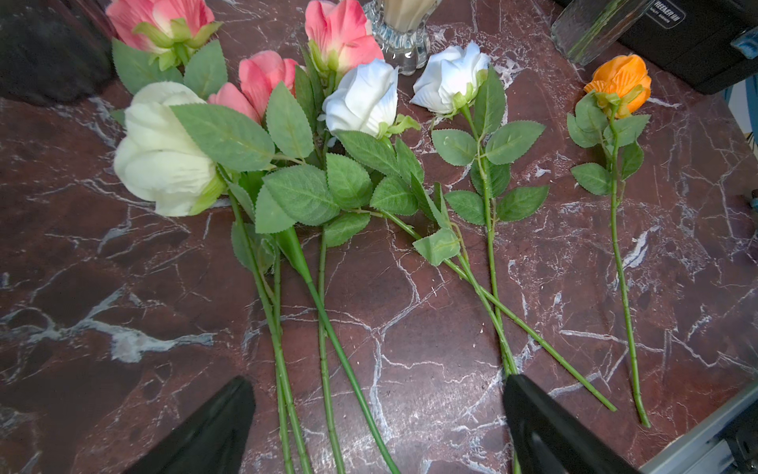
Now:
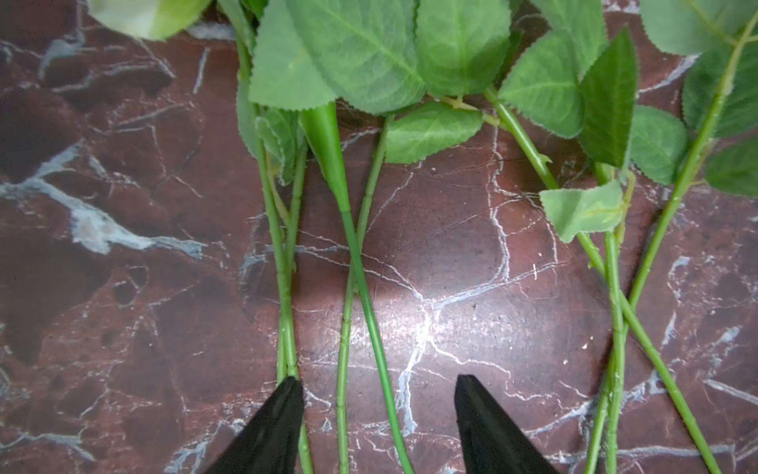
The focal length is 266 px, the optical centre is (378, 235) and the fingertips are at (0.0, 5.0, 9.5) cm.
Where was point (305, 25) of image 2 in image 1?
[277, 195]
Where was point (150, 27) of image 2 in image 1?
[187, 210]
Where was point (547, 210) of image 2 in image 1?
[420, 252]
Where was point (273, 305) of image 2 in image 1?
[269, 364]
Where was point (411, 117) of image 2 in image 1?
[335, 223]
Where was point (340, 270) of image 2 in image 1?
[312, 325]
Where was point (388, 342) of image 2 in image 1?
[355, 367]
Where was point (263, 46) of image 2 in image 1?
[258, 208]
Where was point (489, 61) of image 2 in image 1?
[366, 191]
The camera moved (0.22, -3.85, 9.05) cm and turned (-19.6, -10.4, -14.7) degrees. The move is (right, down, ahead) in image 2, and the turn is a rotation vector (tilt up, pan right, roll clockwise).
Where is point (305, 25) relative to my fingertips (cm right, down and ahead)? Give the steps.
In image 1: (277, 195)
Lens distortion: small, but non-square pixels can throw off triangulation
Depth by eye ≈ 8.9 cm
Right of the camera ≈ -2.5 cm
Down from the camera ≈ -6.6 cm
Offset = (right, down, depth) - fingertips = (-2.5, -6.6, 8.9) - (0.0, 5.0, 9.5) = (-2.5, -11.6, -0.6) cm
Would the fingertips close on that exact spot? no
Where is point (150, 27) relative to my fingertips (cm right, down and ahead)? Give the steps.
In image 1: (187, 210)
Lens distortion: small
With the camera's turn undone = (187, 210) rotated by (19.6, 10.4, 14.7) degrees = (258, 76)
Parallax in x = 258 - 150 = 108 px
Pixels from centre = 258 - 378 = -120 px
Depth = (focal length × move right - pixels from centre × move ahead) / parallax = (266 × 0.22 - (-120) × 9.05) / 108 = (58.52 - (-1086)) / 108 = 1144.52 / 108 = 10.6 cm
Right of the camera ≈ -9.1 cm
Down from the camera ≈ -7.8 cm
Offset = (right, down, depth) - fingertips = (-9.1, -7.8, 10.6) - (0.0, 5.0, 9.5) = (-9.1, -12.8, 1.1) cm
Would the fingertips close on that exact spot? no
